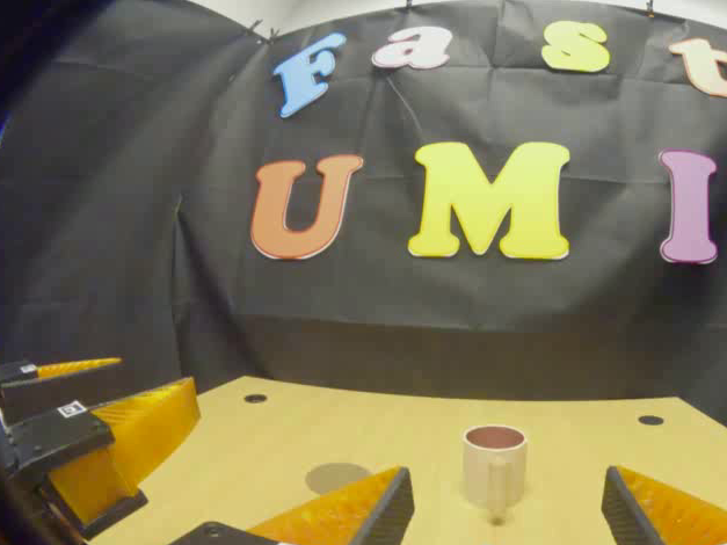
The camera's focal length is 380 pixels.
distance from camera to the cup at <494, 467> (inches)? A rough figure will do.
12 inches.
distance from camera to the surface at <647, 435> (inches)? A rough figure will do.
17 inches.
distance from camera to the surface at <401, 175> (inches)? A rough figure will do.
35 inches.
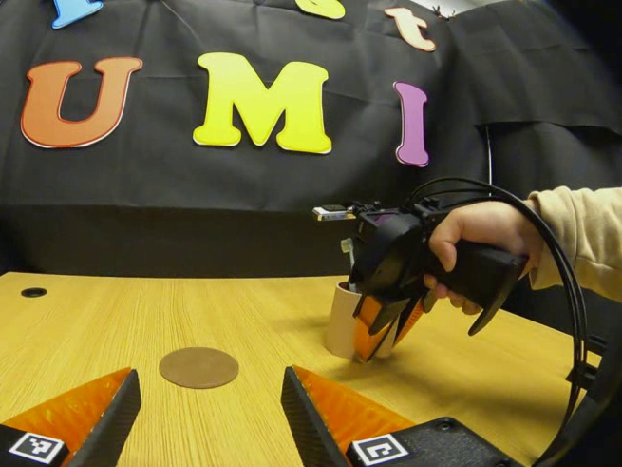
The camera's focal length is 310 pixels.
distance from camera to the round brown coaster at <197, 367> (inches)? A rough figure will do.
11 inches.
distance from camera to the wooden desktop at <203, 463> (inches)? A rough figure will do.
6 inches.
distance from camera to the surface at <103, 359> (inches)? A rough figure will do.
9 inches.
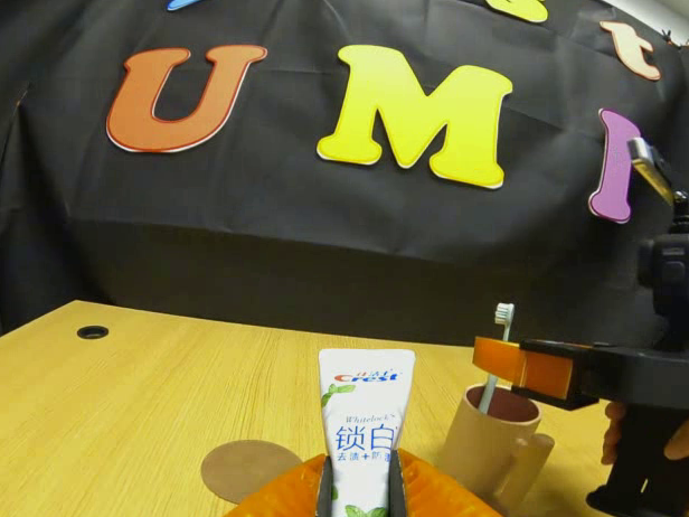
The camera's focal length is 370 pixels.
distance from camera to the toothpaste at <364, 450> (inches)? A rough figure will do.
5 inches.
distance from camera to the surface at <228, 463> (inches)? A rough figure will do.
9 inches.
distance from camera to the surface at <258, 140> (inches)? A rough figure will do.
22 inches.
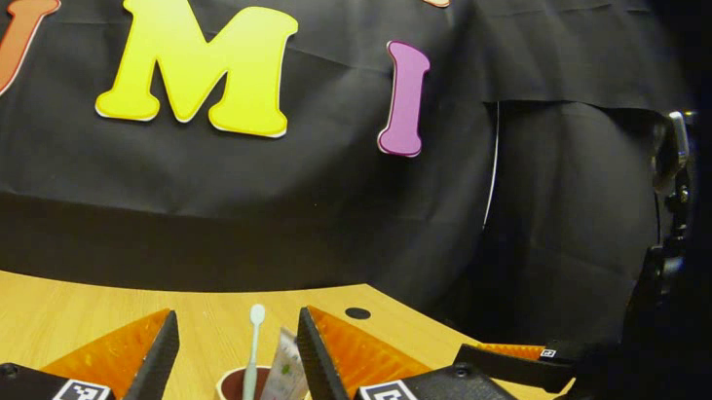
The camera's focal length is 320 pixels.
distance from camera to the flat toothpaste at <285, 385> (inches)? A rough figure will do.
7 inches.
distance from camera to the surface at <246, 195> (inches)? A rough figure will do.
20 inches.
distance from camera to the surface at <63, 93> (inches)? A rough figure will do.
11 inches.
